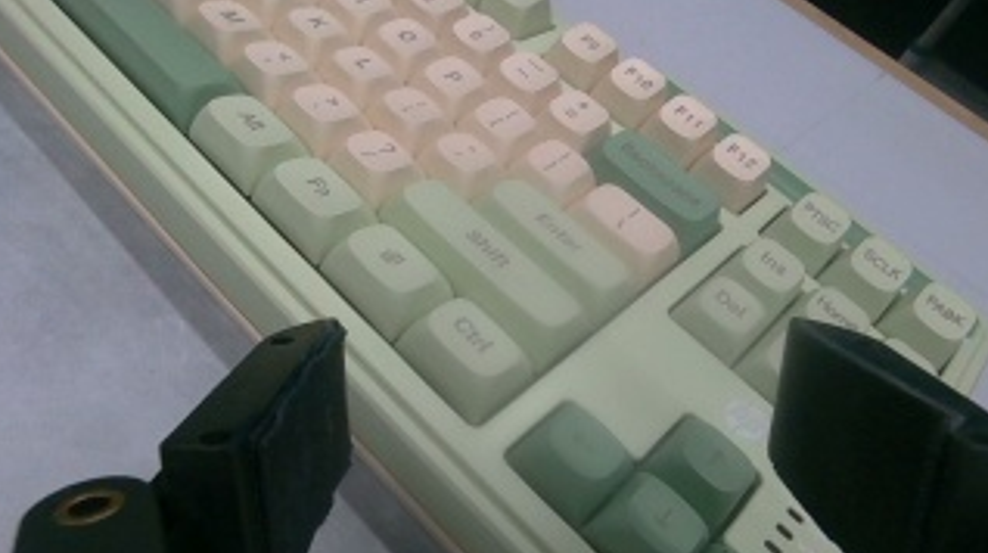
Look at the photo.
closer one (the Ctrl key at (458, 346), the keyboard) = The Ctrl key
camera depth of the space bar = 6 in
